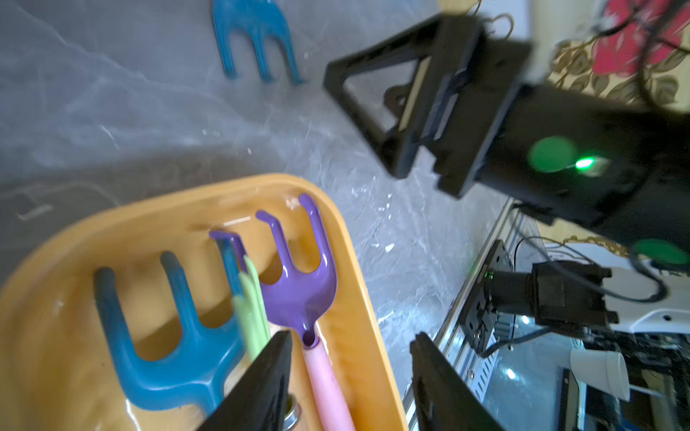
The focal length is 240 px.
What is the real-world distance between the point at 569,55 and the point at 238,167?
60.8 centimetres

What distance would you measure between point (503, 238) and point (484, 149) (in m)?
0.471

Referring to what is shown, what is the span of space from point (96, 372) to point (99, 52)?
19.1 cm

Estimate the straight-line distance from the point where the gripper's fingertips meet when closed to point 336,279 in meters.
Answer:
0.092

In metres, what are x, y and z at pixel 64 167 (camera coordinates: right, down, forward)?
(-0.171, -0.024, 0.146)

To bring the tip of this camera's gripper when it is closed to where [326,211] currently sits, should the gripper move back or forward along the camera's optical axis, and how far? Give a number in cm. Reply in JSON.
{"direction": "forward", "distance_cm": 8.1}

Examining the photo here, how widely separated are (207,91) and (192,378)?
0.647 feet

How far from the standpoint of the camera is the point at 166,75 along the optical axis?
0.602 feet

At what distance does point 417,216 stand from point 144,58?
0.317 m

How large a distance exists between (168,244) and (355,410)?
0.677ft

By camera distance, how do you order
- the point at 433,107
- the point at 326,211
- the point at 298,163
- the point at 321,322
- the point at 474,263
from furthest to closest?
the point at 474,263 → the point at 298,163 → the point at 321,322 → the point at 326,211 → the point at 433,107

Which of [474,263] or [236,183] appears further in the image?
[474,263]

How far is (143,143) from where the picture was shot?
169mm

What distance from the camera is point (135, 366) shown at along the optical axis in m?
0.133

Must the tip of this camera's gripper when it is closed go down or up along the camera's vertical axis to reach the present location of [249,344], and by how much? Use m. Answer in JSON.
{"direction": "down", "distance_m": 0.038}

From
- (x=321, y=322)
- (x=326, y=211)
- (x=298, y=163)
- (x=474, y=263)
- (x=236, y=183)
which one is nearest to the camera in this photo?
(x=236, y=183)

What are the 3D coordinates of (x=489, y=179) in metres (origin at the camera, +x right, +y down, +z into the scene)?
(0.078, -0.015, 0.131)

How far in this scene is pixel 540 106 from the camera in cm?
11.0

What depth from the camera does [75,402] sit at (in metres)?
0.133

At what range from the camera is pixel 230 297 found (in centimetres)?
18.5

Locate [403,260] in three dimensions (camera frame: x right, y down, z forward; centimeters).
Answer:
(7.3, 6.2, 30.9)

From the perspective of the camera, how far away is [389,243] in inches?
11.80

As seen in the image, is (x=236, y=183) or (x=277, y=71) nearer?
(x=236, y=183)

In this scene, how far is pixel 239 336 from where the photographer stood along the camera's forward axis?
16.7 centimetres

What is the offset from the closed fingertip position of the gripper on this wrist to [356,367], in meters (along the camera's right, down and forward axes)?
(0.008, 0.077, 0.111)

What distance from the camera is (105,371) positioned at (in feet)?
0.463
